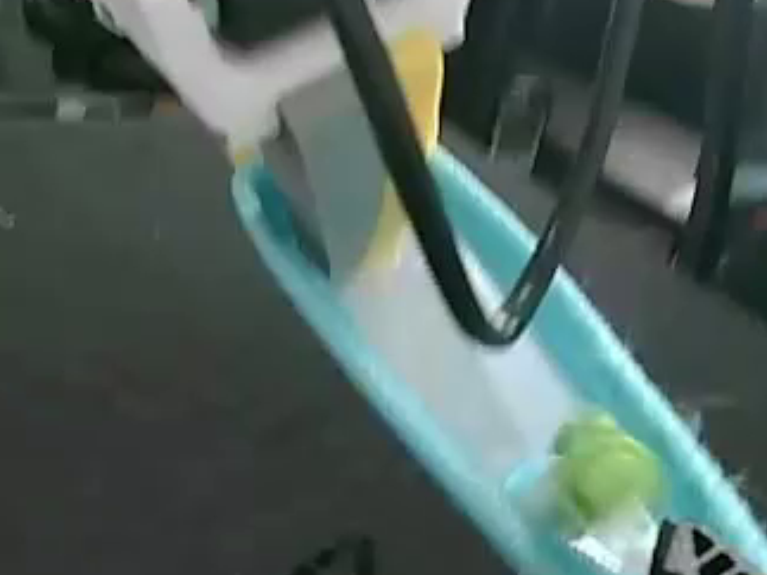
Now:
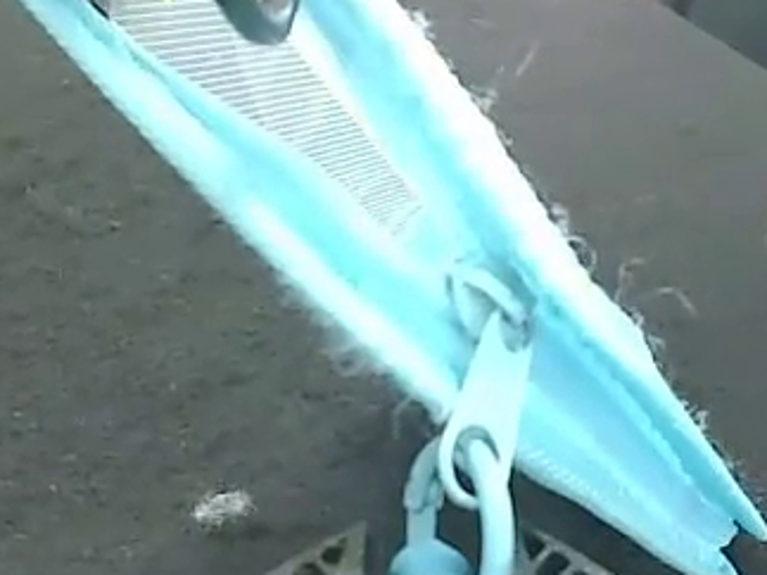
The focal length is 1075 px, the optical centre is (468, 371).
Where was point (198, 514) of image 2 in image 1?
out of view
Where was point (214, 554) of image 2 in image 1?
out of view
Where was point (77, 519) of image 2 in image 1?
out of view
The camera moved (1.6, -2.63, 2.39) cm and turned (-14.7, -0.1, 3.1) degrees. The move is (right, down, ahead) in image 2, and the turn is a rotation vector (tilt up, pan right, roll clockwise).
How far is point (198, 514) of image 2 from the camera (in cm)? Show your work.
Match in image 1: out of view, so can't triangulate
Estimated depth ≈ 27.5 cm
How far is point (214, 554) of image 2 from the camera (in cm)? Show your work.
Match in image 1: out of view, so can't triangulate
Estimated depth ≈ 26.8 cm
